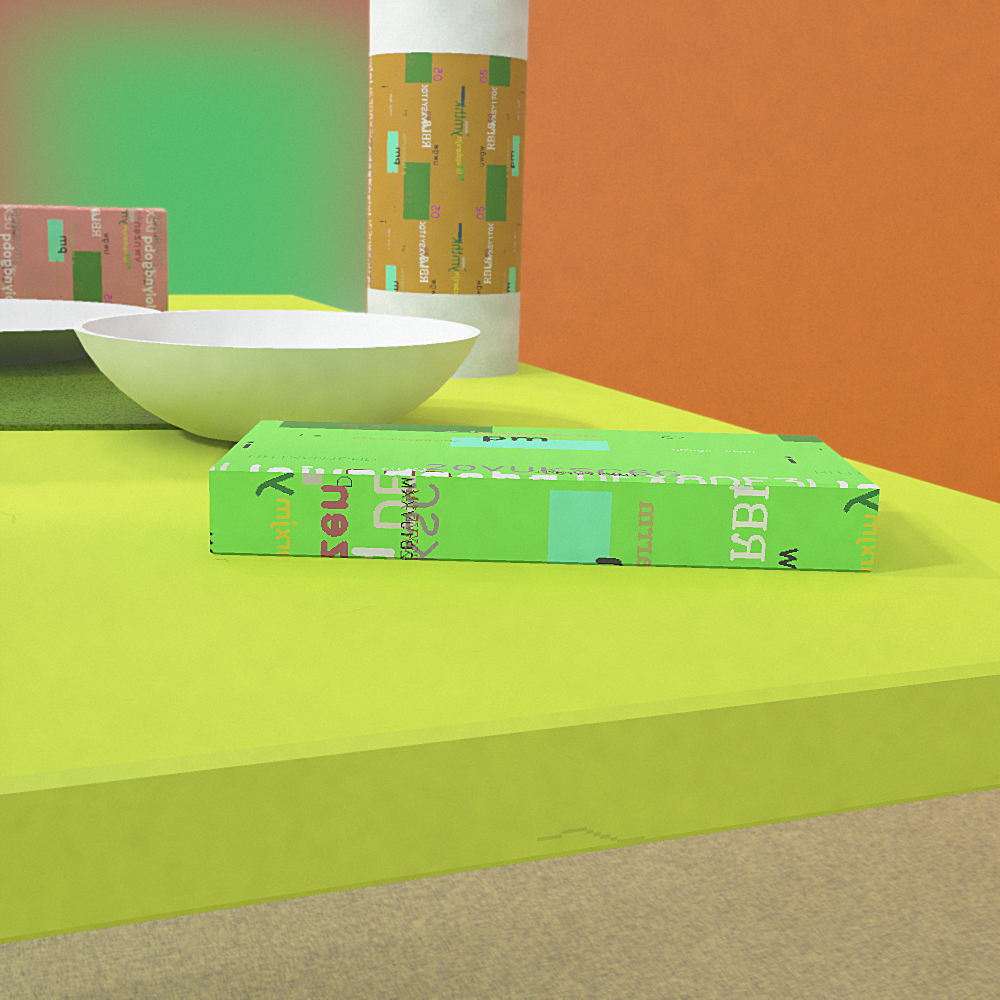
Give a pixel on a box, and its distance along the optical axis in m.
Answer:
(542, 497), 0.368 m

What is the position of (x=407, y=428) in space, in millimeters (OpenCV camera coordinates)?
(-26, -20, 433)

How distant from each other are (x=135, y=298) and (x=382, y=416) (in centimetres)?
42.9

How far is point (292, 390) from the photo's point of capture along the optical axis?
1.591 ft

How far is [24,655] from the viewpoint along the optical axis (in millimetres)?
290

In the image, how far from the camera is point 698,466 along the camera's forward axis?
15.18 inches

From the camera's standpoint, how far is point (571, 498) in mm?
368

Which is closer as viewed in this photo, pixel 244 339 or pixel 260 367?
pixel 260 367

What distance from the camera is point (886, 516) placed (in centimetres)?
43.8

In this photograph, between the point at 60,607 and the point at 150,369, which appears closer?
the point at 60,607

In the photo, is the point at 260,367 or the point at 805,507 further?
the point at 260,367

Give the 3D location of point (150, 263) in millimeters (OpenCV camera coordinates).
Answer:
(-207, -140, 895)

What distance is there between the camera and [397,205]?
28.08 inches

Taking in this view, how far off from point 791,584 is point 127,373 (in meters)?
0.245

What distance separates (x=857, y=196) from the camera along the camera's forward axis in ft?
12.638

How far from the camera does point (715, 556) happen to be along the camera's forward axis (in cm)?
37.1

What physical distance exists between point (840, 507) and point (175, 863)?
0.193m

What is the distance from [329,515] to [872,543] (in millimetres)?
133
